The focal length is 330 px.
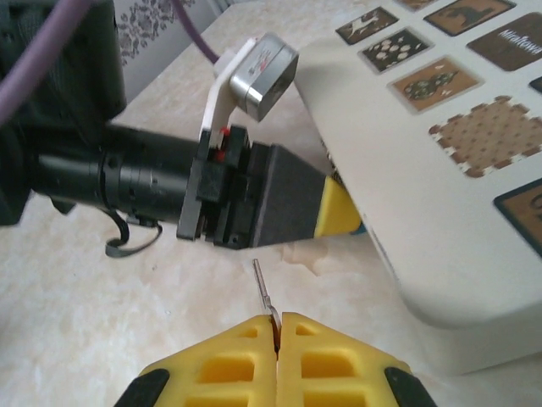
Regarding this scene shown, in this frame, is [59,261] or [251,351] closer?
[251,351]

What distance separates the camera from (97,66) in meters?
0.16

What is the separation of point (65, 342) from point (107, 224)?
144mm

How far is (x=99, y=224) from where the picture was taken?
416mm

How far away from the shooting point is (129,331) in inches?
11.36

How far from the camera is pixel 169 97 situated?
56.0 centimetres

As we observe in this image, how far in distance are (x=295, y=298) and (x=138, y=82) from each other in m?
0.64

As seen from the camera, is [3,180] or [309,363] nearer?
[309,363]

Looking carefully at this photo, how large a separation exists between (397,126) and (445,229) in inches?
2.71

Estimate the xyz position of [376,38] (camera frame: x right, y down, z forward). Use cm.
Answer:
(7.5, -12.0, 23.5)

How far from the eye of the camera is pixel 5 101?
11.0 centimetres

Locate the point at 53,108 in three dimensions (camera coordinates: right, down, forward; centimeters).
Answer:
(-10.8, -4.9, 16.4)

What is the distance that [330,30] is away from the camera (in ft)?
1.50

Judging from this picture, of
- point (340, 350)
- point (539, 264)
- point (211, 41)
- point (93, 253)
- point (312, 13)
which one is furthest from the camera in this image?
point (211, 41)

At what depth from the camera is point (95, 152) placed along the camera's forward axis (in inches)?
7.52

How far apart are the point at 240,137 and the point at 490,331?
0.14 meters

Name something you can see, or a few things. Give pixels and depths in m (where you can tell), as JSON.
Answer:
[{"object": "key", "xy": [263, 287]}, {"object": "box", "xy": [440, 211], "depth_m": 0.138}]

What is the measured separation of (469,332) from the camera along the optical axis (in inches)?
4.62
